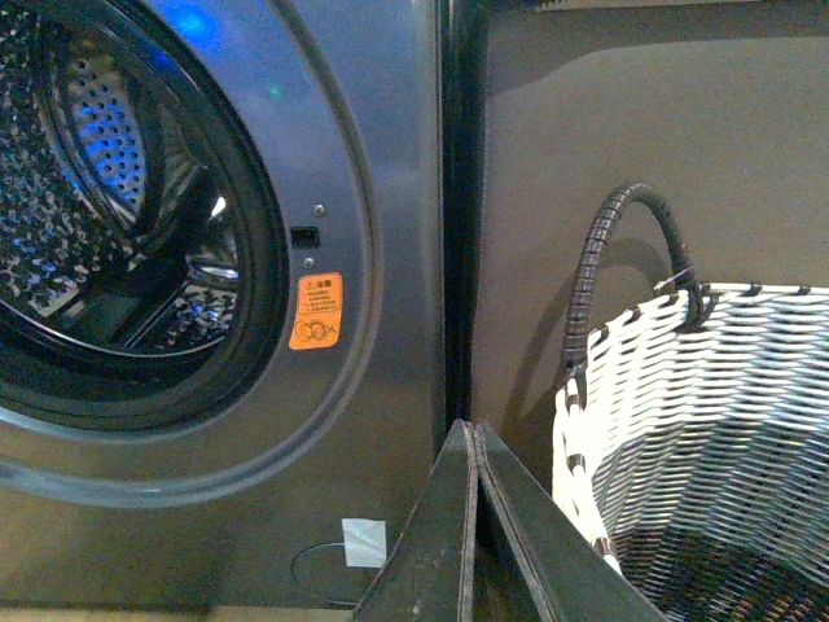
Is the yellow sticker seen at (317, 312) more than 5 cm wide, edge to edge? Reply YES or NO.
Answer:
NO
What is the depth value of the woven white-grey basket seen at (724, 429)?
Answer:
39.3 cm
